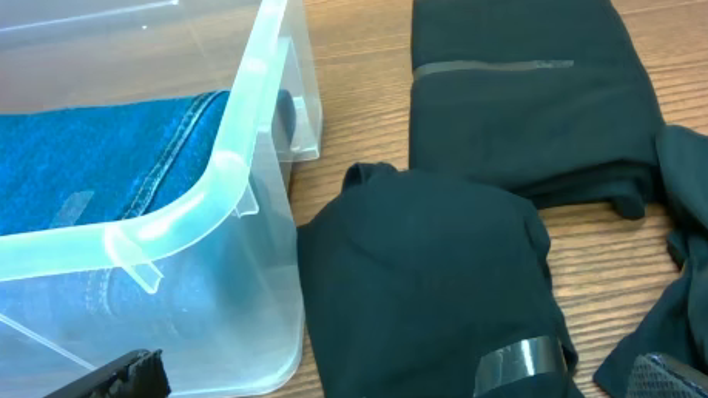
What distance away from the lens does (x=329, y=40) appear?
19.32 inches

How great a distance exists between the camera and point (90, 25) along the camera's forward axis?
1.228 feet

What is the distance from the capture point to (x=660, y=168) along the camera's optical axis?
242 mm

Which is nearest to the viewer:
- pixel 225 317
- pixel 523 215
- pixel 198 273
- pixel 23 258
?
pixel 23 258

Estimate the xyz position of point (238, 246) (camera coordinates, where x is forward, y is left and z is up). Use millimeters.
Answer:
(178, 40, -16)

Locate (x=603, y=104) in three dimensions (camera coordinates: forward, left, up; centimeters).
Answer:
(27.8, -14.5, 5.5)

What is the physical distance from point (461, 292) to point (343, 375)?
0.06 m

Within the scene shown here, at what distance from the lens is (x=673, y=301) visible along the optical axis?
0.725 feet

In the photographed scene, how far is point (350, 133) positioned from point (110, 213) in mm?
180

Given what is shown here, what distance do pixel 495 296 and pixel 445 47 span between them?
0.22 metres

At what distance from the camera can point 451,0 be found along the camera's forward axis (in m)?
0.41

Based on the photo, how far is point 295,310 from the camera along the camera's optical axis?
0.25m

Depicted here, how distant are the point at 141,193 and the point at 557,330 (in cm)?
20.5

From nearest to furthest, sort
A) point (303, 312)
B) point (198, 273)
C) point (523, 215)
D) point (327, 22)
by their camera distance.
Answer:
point (198, 273), point (523, 215), point (303, 312), point (327, 22)

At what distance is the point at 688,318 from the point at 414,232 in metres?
0.13

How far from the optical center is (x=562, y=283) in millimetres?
253

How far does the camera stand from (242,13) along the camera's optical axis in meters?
0.36

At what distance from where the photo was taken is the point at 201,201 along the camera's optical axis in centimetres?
14.7

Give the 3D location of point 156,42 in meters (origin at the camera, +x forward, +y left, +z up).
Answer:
(0.381, 0.145, 0.116)

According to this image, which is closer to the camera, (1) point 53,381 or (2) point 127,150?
(1) point 53,381

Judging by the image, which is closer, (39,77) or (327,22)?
(39,77)

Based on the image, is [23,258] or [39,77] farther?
[39,77]

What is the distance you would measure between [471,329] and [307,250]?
0.10 meters
